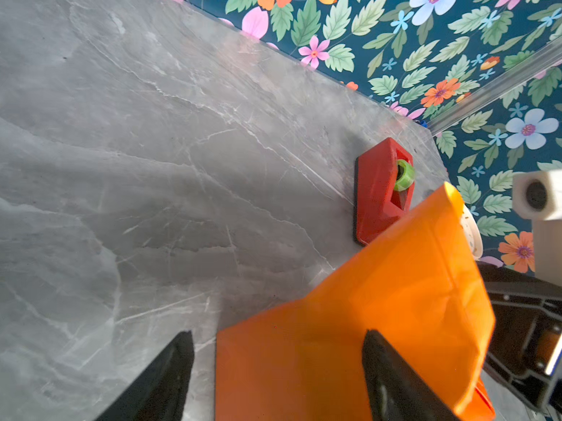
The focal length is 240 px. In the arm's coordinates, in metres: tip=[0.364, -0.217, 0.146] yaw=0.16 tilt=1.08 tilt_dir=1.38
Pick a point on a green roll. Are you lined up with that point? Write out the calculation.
Green roll: pixel (407, 171)
Spot straight below the gripper: (186, 349)
Offset right in the picture ≈ 0.244 m
Offset up in the picture ≈ 0.205 m
Picture right, in the arm's axes = (cos(yaw), sin(yaw)) = (cos(0.16), sin(0.16)) = (0.987, 0.159)
Picture up, in the arm's axes = (-sin(yaw), cos(yaw)) = (-0.159, 0.987)
Move = offset right * picture right + offset up * picture up = 0.244 * (0.987, 0.159) + 0.205 * (-0.159, 0.987) = (0.208, 0.241) m
Goal = tip + move = (0.364, -0.217) + (0.208, 0.241) = (0.572, 0.024) m
Distance to move = sqrt(0.208^2 + 0.241^2) = 0.318 m
Lined up (within 0.02 m)? 0.318 >= 0.02, so no
